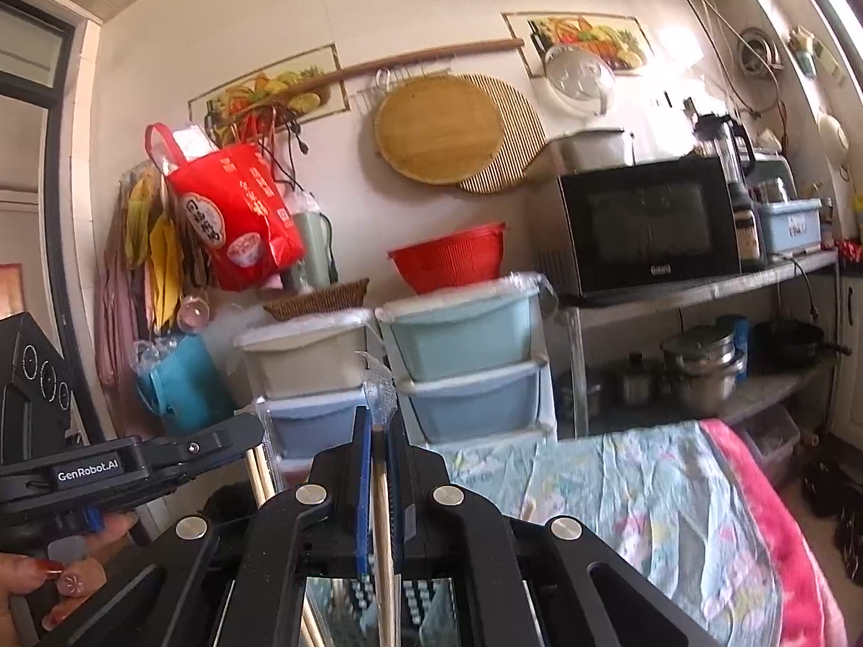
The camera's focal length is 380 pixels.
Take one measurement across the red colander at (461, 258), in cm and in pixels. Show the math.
Physical size ≈ 24.5 cm
Edges: (400, 274), (503, 248)
Size in pixels = √((503 − 400)² + (274 − 248)²) = 106 px
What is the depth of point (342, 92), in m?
1.057
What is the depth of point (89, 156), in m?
1.229
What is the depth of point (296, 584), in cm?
5.6
